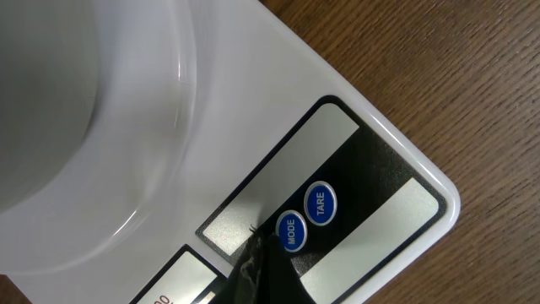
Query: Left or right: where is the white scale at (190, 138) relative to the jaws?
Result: Left.
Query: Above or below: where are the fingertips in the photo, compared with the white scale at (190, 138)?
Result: Below.
